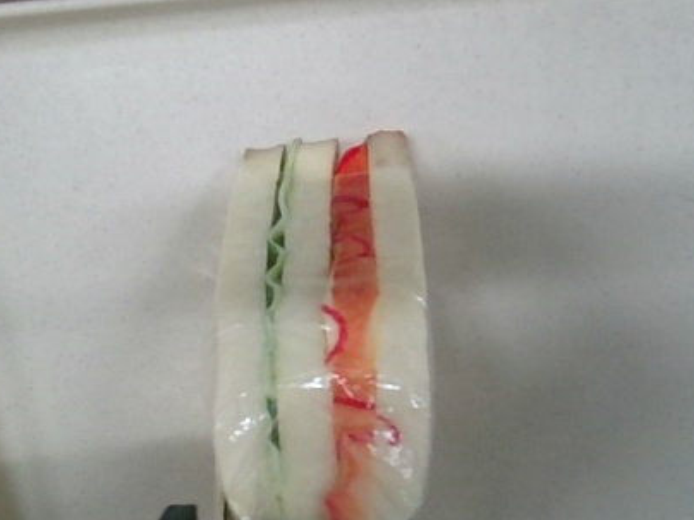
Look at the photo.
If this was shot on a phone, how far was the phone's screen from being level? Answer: 11 degrees.
